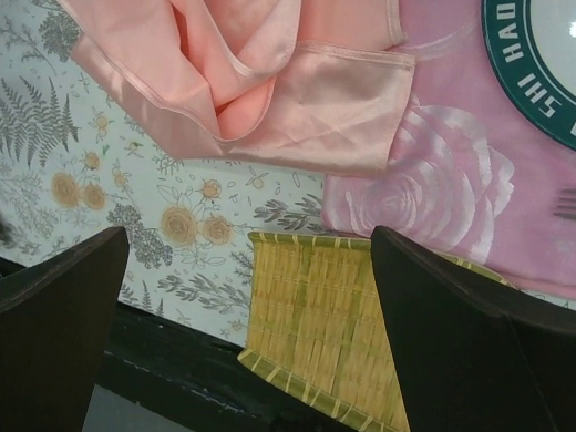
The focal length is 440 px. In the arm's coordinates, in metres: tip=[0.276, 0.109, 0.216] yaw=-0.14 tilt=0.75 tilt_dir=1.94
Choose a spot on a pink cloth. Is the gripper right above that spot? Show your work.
Pink cloth: at (240, 28)
Going straight down, the gripper lands at: (353, 156)
Offset right in the picture ≈ -0.100 m
Offset up in the picture ≈ 0.091 m
Picture right, in the arm's axes = (cos(yaw), sin(yaw)) = (cos(-0.14), sin(-0.14)) = (0.990, -0.140)
Picture up, in the arm's axes = (-sin(yaw), cos(yaw)) = (0.140, 0.990)
Move = offset right × picture right + offset up × picture up = -0.100 × (0.990, -0.140) + 0.091 × (0.140, 0.990) = (-0.086, 0.104) m
New position = tip + move = (0.276, 0.109) + (-0.086, 0.104) = (0.190, 0.213) m
Length of the move = √((-0.086)² + 0.104²) = 0.135 m
Lined up (within 0.02 m)? 0.135 ≥ 0.02, so no
